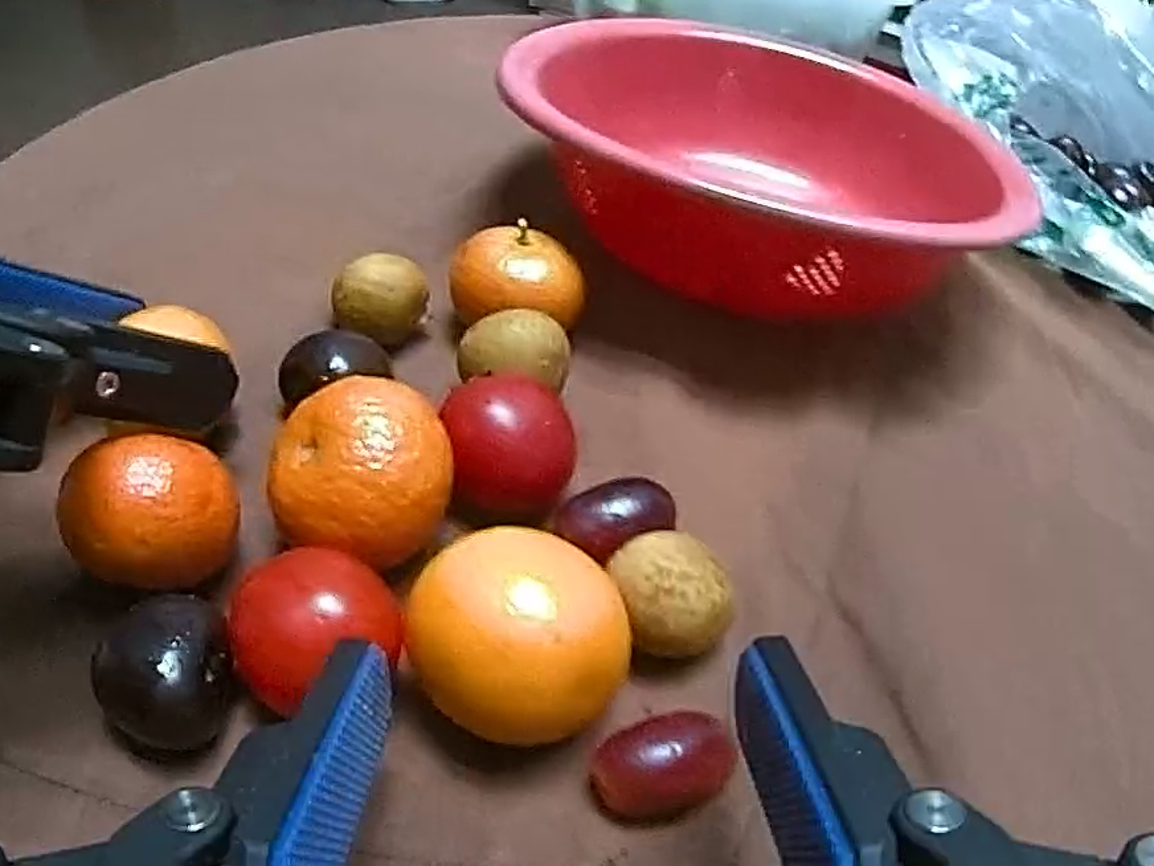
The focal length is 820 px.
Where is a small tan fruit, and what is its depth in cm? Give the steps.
Location: (676, 591)
Edge pixels: (653, 532), (698, 654)
Size in the image = √((698 − 653)² + (654 − 532)²) = 130 px
True size ≈ 2.5 cm
Depth = focal length × true size ÷ size in the image = 820 × 2.5 ÷ 130 = 15.8 cm
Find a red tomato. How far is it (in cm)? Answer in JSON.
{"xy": [302, 603], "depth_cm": 12.7}
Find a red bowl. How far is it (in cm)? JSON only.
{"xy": [823, 160], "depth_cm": 31.4}
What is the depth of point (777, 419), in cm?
20.7
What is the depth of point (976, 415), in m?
0.220
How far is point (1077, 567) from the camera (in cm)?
17.8
